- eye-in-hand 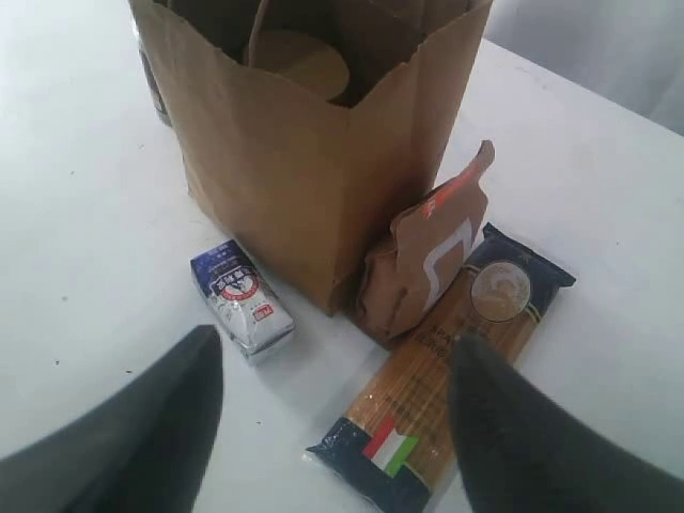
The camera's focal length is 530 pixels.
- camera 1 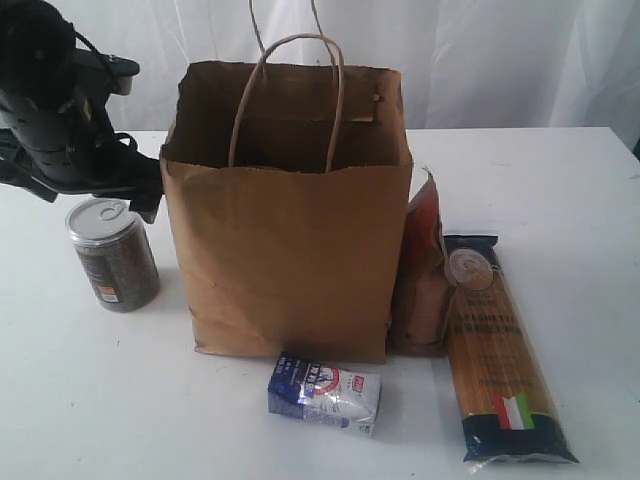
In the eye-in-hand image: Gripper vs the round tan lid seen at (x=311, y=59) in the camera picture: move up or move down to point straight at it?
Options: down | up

up

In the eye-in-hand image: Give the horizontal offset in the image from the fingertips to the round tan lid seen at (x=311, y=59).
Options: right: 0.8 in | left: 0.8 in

left: 0.8 in

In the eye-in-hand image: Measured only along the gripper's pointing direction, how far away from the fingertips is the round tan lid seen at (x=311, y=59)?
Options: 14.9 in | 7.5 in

14.9 in

